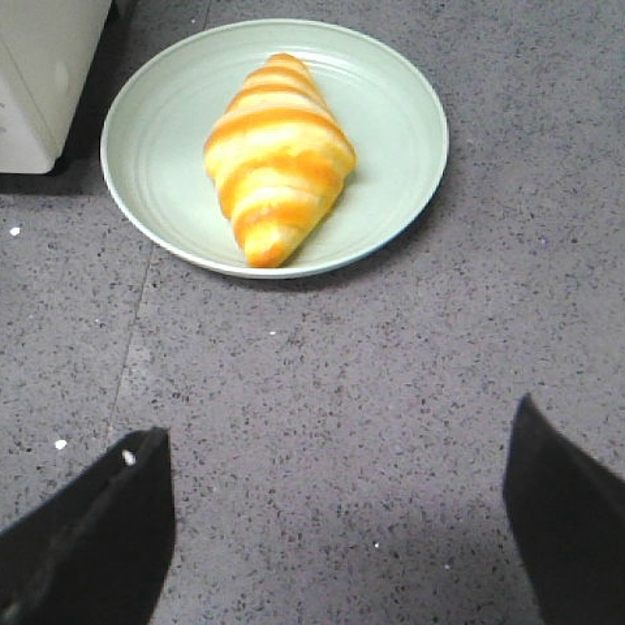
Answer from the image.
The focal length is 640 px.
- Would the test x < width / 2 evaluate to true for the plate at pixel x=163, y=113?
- Yes
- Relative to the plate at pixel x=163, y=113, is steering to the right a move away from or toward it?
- Away from
